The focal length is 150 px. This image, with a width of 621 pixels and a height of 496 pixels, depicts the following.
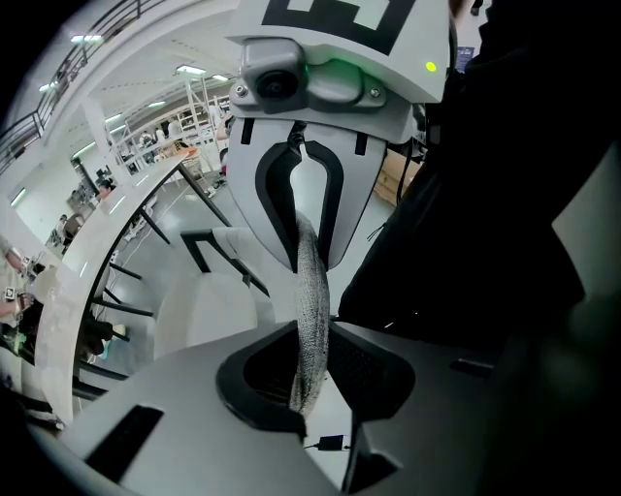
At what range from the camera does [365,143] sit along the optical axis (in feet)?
0.225

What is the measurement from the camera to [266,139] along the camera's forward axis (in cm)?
6.8

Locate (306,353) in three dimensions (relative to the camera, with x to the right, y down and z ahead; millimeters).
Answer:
(-2, 65, 81)

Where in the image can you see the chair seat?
[204, 300]

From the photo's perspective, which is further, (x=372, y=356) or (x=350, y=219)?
(x=350, y=219)

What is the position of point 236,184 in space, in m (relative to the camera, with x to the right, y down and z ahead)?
(-0.045, -0.041, 0.080)

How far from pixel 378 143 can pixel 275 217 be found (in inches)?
2.97

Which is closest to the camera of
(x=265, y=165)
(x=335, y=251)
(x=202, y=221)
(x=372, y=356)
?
(x=372, y=356)

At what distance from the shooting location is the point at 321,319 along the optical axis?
0.094 metres

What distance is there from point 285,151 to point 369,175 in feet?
0.163

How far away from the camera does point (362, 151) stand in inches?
2.79

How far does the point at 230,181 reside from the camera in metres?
0.080

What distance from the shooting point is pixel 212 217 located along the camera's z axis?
136.4 centimetres

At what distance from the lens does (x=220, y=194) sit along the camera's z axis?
155.7cm

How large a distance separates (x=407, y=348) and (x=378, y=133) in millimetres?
108

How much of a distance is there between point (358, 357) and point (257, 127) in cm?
13.5

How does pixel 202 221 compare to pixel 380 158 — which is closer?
pixel 380 158

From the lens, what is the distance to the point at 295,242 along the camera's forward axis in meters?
0.102
